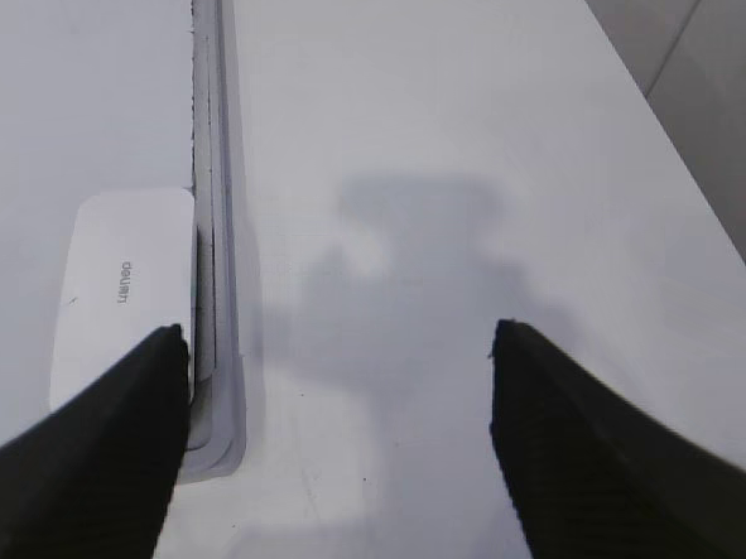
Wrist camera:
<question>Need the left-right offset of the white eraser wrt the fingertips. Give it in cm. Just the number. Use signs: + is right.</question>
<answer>-10.0</answer>
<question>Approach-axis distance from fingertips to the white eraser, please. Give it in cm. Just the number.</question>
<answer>16.8</answer>
